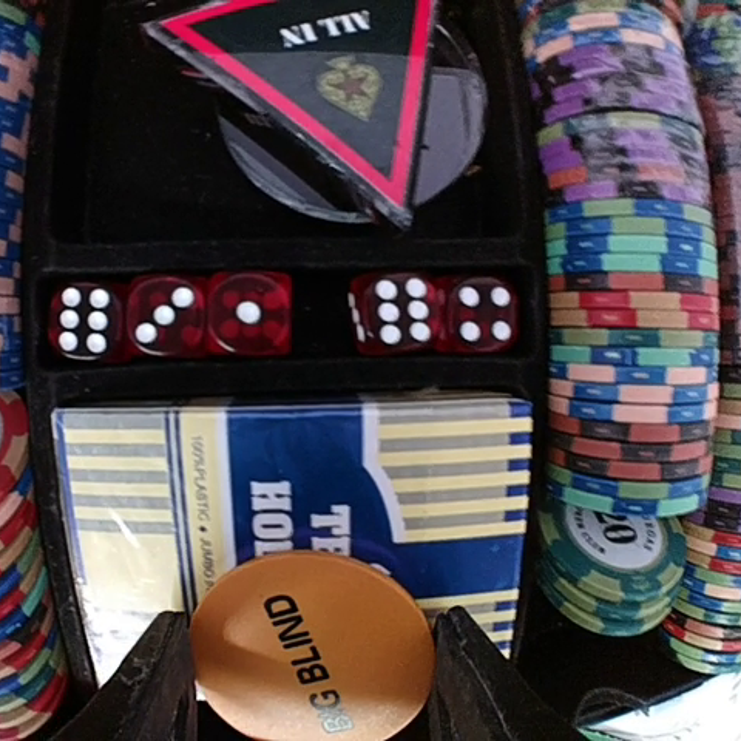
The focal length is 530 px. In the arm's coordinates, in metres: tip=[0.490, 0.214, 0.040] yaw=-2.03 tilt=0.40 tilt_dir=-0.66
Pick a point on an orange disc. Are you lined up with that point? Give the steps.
Orange disc: pixel (312, 644)
Going straight down, the gripper lands at: (313, 636)
Gap right in the picture ~ 0.000 m
Gap up in the picture ~ 0.003 m
Picture right, in the arm's axes = (cos(yaw), sin(yaw)) = (cos(-2.03), sin(-2.03)) = (-0.443, -0.896)
Picture up, in the arm's axes = (-sin(yaw), cos(yaw)) = (0.896, -0.443)
Move = gap right * picture right + gap up * picture up = 0.000 * (-0.443, -0.896) + 0.003 * (0.896, -0.443) = (0.003, -0.001) m
Target = tip + move = (0.490, 0.214) + (0.003, -0.001) = (0.493, 0.213) m
Distance to move = sqrt(0.003**2 + (-0.001)**2) = 0.003 m
Lined up (within 0.02 m)? 0.003 < 0.02, so yes
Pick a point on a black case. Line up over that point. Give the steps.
Black case: pixel (138, 192)
Going straight down, the gripper lands at: (313, 636)
Gap right in the picture ~ -0.035 m
Gap up in the picture ~ 0.092 m
Picture right, in the arm's axes = (cos(yaw), sin(yaw)) = (cos(-2.03), sin(-2.03)) = (-0.443, -0.896)
Picture up, in the arm's axes = (-sin(yaw), cos(yaw)) = (0.896, -0.443)
Move = gap right * picture right + gap up * picture up = -0.035 * (-0.443, -0.896) + 0.092 * (0.896, -0.443) = (0.098, -0.009) m
Target = tip + move = (0.490, 0.214) + (0.098, -0.009) = (0.588, 0.205) m
Distance to move = sqrt(0.098**2 + (-0.009)**2) = 0.098 m
Lined up before the move (within 0.02 m)? 0.098 >= 0.02, so no
